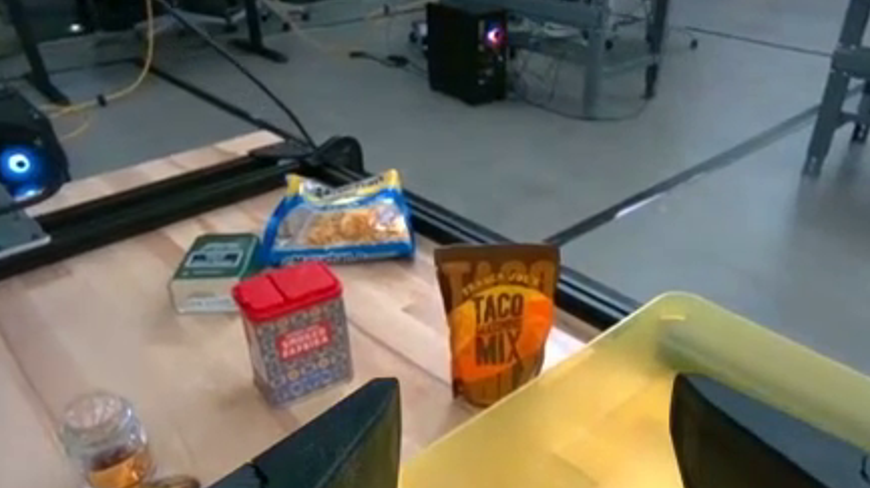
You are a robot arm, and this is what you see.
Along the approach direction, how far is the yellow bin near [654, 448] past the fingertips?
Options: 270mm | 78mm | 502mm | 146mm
270mm
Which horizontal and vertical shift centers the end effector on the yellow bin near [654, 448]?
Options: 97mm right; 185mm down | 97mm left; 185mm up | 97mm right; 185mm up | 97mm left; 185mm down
97mm right; 185mm down
